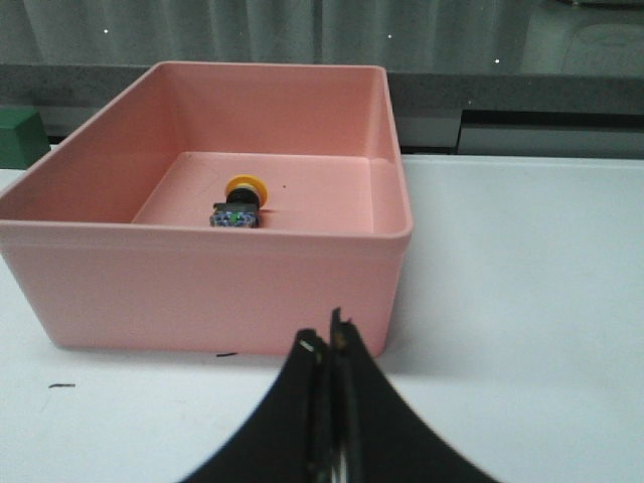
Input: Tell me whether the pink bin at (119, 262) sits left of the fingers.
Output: yes
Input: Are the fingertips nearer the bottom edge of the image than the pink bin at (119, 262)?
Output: Yes.
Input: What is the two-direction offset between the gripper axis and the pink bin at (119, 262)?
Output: Move the gripper 11.5 centimeters left and 4.3 centimeters down.
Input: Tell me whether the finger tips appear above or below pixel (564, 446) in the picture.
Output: In the picture, the finger tips are above pixel (564, 446).
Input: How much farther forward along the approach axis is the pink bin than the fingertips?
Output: The pink bin is 15.4 centimeters ahead.
